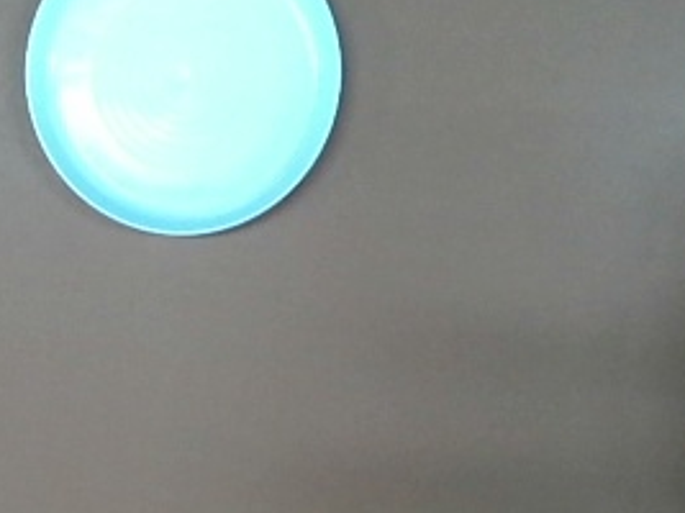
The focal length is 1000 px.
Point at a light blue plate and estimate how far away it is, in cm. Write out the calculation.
Pixel: (180, 57)
Edges: (26, 73), (339, 73)
Apparent size = 339 - 26 = 313 px
Actual size ≈ 18.5 cm
Distance from the camera = focal length · actual size / apparent size = 1000 · 18.5 / 313 = 59.1 cm
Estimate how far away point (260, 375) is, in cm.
62.7
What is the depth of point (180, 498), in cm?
64.4
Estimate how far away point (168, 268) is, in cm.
62.0
